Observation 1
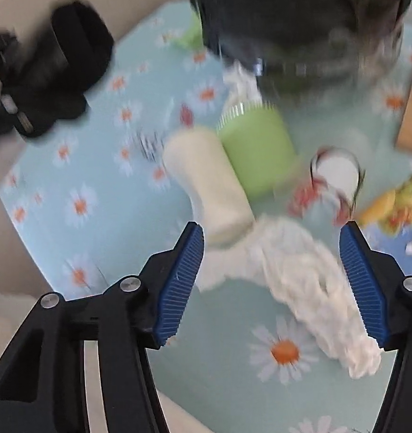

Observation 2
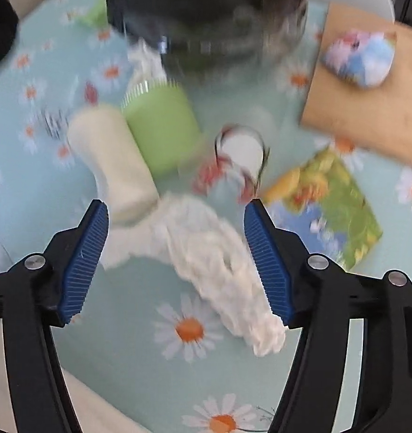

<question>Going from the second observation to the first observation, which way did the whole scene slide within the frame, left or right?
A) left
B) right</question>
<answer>B)</answer>
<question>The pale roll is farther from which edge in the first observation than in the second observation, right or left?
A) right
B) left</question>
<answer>B)</answer>
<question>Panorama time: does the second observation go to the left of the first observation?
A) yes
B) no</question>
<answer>B)</answer>
